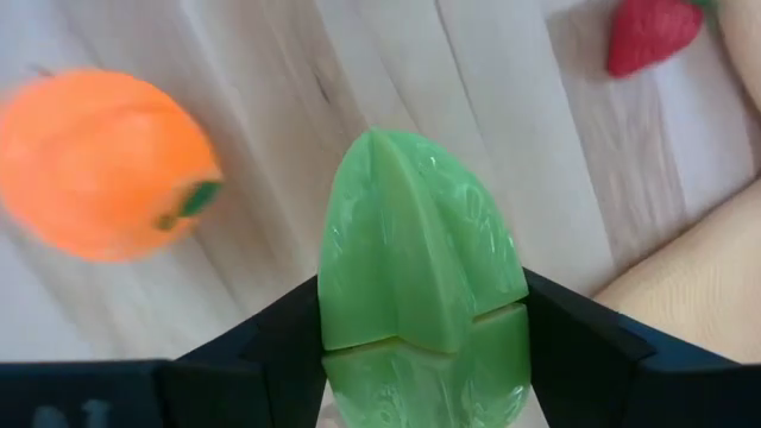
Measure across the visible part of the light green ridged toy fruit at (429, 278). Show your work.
Actual size ≈ 4.7 cm
Edge pixels: (319, 278), (524, 278)
Size in pixels = 524 - 319 = 205 px
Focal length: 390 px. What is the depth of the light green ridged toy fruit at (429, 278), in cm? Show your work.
Depth = focal length × actual size / size in pixels = 390 × 4.7 / 205 = 8.9 cm
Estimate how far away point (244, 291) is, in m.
0.15
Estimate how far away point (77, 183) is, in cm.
9.3
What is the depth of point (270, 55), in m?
0.14
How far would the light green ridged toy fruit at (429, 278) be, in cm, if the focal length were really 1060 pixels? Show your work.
Depth = focal length × actual size / size in pixels = 1060 × 4.7 / 205 = 24.3 cm
